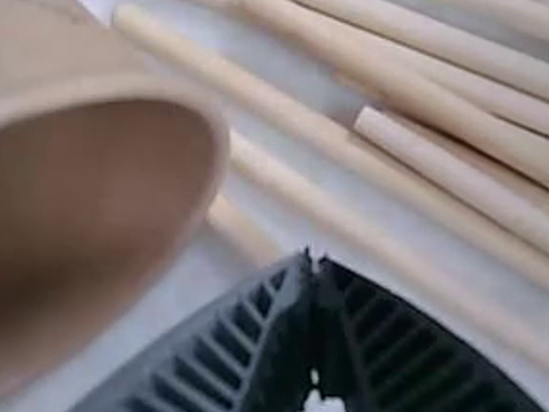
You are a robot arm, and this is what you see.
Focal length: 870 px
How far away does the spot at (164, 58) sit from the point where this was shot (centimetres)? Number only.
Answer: 15.0
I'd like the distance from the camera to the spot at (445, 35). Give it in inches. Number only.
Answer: 5.6
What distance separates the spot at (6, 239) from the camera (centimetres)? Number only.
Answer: 14.7
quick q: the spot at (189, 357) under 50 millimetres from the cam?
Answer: no
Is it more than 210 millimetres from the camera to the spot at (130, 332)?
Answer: no
